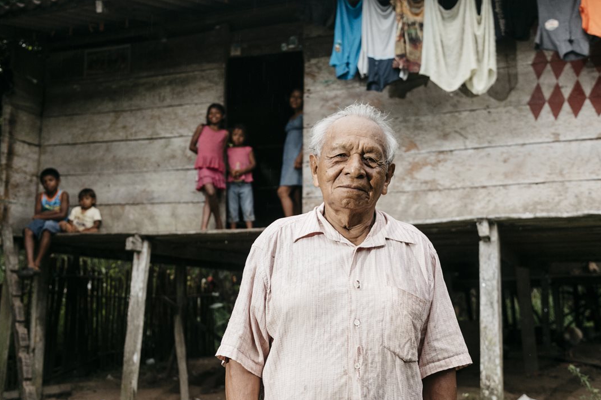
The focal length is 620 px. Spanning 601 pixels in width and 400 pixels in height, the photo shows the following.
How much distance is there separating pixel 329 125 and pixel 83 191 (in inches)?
237

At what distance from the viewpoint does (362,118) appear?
200 cm

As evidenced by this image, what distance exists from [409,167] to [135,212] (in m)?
3.26

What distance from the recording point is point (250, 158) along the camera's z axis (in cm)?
709

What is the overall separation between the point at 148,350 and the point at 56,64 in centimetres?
536

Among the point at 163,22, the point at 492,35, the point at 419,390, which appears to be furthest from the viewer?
the point at 163,22

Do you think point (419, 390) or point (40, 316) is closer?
point (419, 390)

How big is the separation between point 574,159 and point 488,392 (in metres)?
2.24

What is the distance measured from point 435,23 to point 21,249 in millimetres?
5602

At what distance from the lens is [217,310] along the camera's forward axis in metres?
11.8

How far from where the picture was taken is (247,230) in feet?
20.2

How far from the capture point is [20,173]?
755cm

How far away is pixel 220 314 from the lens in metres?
11.7

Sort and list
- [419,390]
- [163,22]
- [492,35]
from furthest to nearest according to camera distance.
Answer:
1. [163,22]
2. [492,35]
3. [419,390]

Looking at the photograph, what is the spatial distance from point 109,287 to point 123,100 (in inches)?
153

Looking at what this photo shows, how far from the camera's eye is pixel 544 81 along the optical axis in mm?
5925

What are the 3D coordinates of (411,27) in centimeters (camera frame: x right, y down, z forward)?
(102, -160, 579)

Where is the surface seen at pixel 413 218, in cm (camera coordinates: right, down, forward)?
(111, 18, 614)

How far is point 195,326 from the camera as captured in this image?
11488mm

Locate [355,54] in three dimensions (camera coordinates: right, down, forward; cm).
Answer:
(52, -138, 594)

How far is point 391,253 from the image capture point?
72.0 inches

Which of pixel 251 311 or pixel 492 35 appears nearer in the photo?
pixel 251 311

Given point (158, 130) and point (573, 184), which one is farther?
point (158, 130)
